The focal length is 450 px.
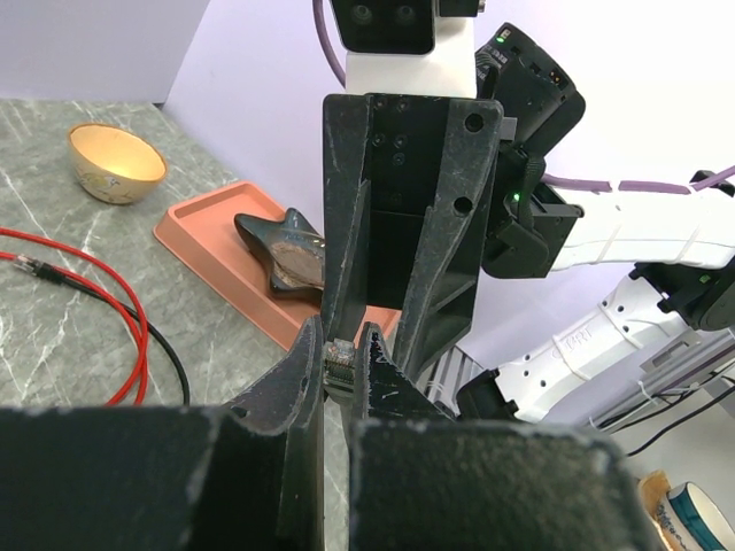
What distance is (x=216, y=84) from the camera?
82.1 cm

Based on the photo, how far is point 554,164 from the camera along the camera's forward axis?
26.83 inches

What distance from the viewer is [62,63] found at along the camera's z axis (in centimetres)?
63.7

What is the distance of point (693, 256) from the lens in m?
0.374

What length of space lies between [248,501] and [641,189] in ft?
1.321

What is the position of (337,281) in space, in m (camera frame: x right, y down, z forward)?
(-0.011, 0.001, 0.169)

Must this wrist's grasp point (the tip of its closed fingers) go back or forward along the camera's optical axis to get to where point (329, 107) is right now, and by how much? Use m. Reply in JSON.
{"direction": "forward", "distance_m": 0.038}

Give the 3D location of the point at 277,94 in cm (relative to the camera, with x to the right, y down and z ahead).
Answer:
(-15.7, -32.6, 79.3)

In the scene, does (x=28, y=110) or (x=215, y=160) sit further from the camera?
(x=215, y=160)

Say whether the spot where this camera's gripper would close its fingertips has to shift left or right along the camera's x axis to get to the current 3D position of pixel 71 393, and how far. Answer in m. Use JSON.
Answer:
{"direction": "left", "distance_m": 0.246}

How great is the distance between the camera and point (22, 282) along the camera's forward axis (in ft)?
1.393

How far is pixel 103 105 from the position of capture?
28.66 inches

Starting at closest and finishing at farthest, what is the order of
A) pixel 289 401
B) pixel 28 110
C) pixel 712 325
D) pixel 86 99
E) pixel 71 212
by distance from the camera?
pixel 289 401 → pixel 712 325 → pixel 71 212 → pixel 28 110 → pixel 86 99

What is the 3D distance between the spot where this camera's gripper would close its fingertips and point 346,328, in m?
0.027

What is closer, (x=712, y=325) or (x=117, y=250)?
(x=712, y=325)

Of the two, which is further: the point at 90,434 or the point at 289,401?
the point at 289,401

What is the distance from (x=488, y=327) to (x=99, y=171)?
65.9cm

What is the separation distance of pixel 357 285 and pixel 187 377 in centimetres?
34.2

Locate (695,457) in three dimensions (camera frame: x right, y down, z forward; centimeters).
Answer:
(57.9, 31.5, 78.1)

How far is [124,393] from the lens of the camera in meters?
0.400

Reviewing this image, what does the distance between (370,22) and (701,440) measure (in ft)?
2.987

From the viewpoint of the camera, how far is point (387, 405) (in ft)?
0.264

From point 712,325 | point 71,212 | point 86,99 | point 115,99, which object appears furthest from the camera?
point 115,99

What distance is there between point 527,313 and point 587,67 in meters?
0.403

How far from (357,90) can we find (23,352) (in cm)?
37.1

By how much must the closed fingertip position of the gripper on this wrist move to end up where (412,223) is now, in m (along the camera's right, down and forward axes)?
(0.027, -0.042, 0.049)

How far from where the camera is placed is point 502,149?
26.8 centimetres
